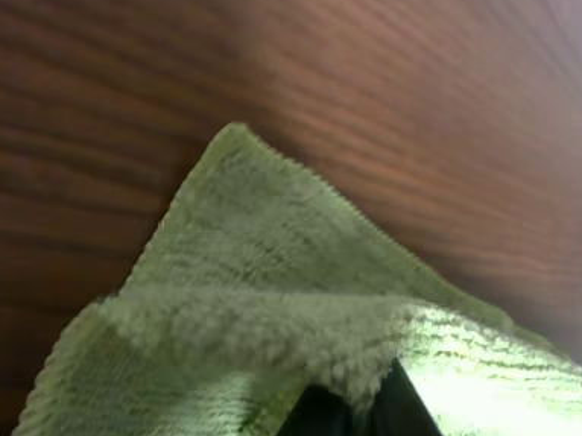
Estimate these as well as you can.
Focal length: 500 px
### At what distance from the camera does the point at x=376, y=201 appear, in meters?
The camera is 0.161 m from the point at x=376, y=201.

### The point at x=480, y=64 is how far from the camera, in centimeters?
Approximately 20.9 cm.

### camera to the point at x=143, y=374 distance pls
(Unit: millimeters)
The camera is 99 mm from the point at x=143, y=374.

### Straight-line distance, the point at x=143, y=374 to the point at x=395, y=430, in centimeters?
The distance is about 5.5 cm.

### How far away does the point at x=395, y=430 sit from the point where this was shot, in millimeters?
Roughly 63 mm.

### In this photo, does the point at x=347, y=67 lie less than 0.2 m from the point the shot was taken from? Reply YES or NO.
YES.

